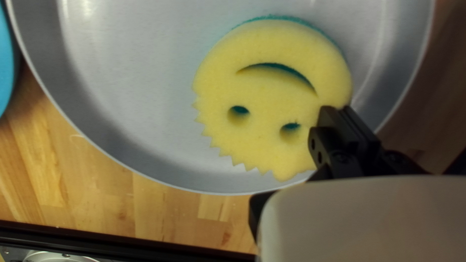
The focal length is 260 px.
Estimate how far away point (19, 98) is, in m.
0.21
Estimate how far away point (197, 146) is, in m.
0.23
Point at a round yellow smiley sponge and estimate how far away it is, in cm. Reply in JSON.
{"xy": [272, 74], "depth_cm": 14.9}
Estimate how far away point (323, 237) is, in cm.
6.4
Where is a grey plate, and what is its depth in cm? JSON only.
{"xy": [115, 51], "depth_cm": 18.4}
